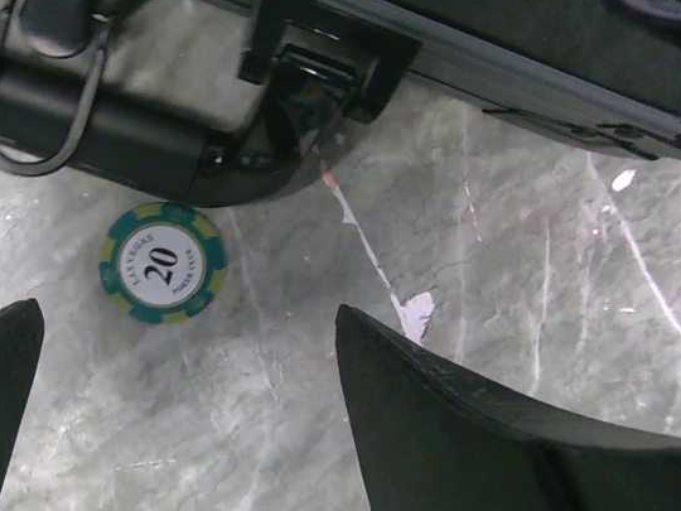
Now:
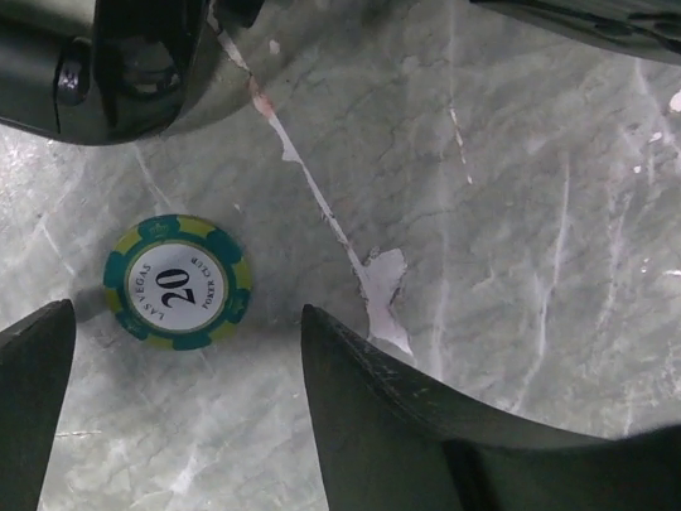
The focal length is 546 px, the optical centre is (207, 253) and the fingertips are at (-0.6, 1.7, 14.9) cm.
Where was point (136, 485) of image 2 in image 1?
out of view
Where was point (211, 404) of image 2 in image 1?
[274, 430]
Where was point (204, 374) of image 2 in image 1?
[271, 402]
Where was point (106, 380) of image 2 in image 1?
[186, 410]
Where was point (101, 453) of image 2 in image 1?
[173, 482]
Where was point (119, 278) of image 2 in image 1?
[206, 318]
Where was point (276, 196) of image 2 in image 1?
[337, 250]
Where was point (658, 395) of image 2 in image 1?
[625, 411]
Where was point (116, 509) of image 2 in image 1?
out of view
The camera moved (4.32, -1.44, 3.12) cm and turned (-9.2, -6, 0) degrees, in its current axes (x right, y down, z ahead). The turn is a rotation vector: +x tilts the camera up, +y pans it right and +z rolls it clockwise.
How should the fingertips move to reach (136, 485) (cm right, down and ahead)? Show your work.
Match in image 1: out of view, so can't triangulate
Depth by eye ≈ 18.0 cm
Right of the camera = (x - centre x) * depth / focal length = (136 - 207) * 18.0 / 546 = -2.3 cm
Down from the camera = (y - centre y) * depth / focal length = (485 - 253) * 18.0 / 546 = 7.6 cm
From the fingertips = (right, down, depth) - fingertips = (-2.3, 7.6, 18.0) - (-0.6, 1.7, 14.9) = (-1.7, 5.9, 3.1) cm
Would closing now pinch that exact spot? no
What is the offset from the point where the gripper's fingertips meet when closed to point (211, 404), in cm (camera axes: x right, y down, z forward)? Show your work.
Match in image 1: (274, 430)
Lens distortion: small
Corrected for the turn = (274, 430) rotated by (9.2, 6, 0) degrees = (329, 339)
Parallax in x = 329 - 211 = 118 px
Pixels from centre = 329 - 207 = 122 px
Depth = (focal length * move right - pixels from centre * move ahead) / parallax = (546 * 4.32 - 122 * 3.12) / 118 = (2358.72 - 380.64) / 118 = 1978.08 / 118 = 16.8 cm
Right of the camera = (x - centre x) * depth / focal length = (211 - 207) * 16.8 / 546 = 0.1 cm
Down from the camera = (y - centre y) * depth / focal length = (404 - 253) * 16.8 / 546 = 4.6 cm
From the fingertips = (right, down, depth) - fingertips = (0.1, 4.6, 16.8) - (-0.6, 1.7, 14.9) = (0.7, 2.9, 1.9) cm
Would closing now pinch that exact spot? no
